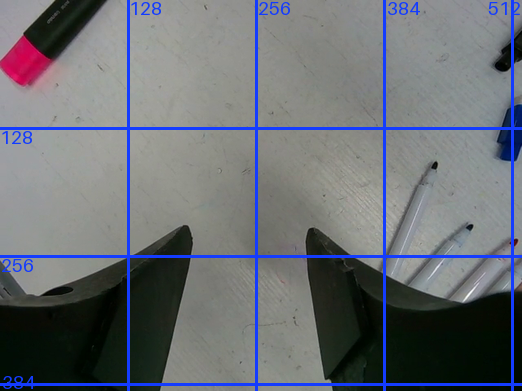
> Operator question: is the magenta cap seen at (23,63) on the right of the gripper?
no
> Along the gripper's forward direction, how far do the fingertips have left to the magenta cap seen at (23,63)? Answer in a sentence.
Moving straight along its axis, the tool tip reaches the level of the magenta cap seen at (23,63) after 15.3 centimeters.
